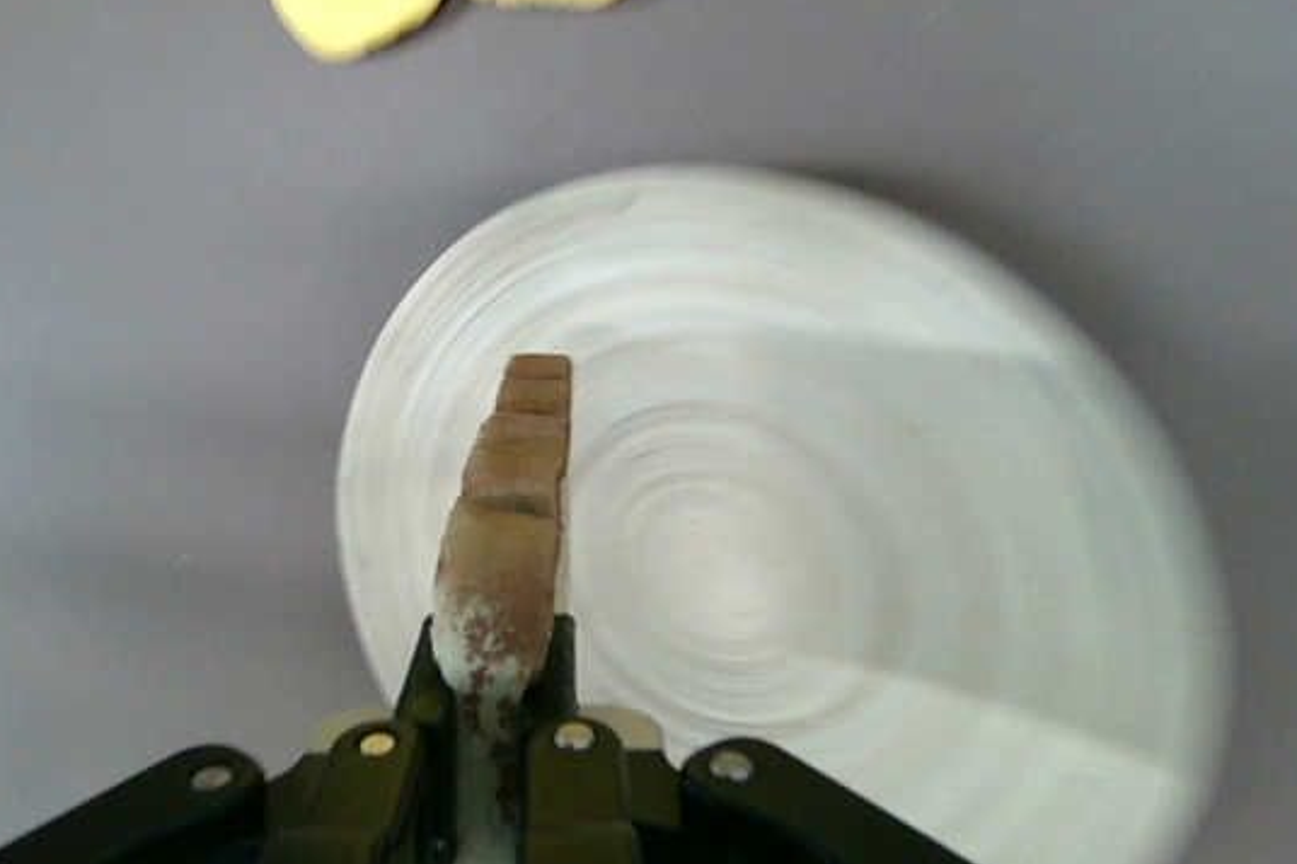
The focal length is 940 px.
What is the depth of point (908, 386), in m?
0.292
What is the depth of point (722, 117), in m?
0.327
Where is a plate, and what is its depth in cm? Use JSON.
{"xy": [884, 533], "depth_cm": 31.5}
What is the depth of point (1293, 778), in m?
0.288
